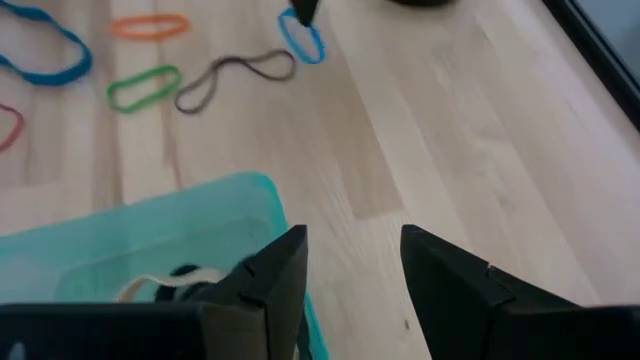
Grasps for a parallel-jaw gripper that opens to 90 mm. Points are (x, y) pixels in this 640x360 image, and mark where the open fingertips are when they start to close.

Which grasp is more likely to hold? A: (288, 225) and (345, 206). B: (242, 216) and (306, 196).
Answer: B

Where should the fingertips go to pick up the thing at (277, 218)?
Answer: [[258, 213], [293, 202]]

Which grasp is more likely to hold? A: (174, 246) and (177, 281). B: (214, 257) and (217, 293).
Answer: B

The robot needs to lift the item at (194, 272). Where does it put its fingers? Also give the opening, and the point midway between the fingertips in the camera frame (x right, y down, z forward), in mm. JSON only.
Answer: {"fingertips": [[178, 255], [180, 305]], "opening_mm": 37, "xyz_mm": [-106, 73, 241]}

